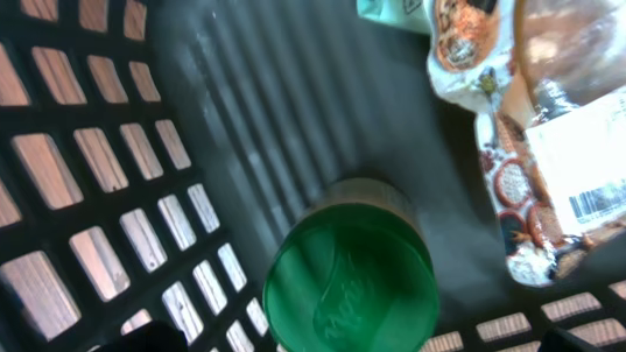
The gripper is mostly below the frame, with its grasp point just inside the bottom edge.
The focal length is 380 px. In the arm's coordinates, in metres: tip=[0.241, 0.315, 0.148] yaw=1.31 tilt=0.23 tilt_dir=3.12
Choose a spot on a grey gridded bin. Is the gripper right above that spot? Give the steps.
Grey gridded bin: at (302, 106)
Where the gripper would land: (361, 275)
Offset right in the image ≈ -0.037 m
Offset up in the image ≈ 0.062 m
Image right, in the arm's axes = (cos(yaw), sin(yaw)) = (cos(1.31), sin(1.31)) = (0.258, 0.966)
Image up, in the arm's axes = (-sin(yaw), cos(yaw)) = (-0.966, 0.258)
Move = offset right × image right + offset up × image up = -0.037 × (0.258, 0.966) + 0.062 × (-0.966, 0.258) = (-0.069, -0.020) m
Target = tip + move = (0.241, 0.315) + (-0.069, -0.020) = (0.172, 0.295) m
Length of the move = √((-0.069)² + (-0.020)²) = 0.072 m
Lined up (within 0.02 m)? 0.072 ≥ 0.02, so no
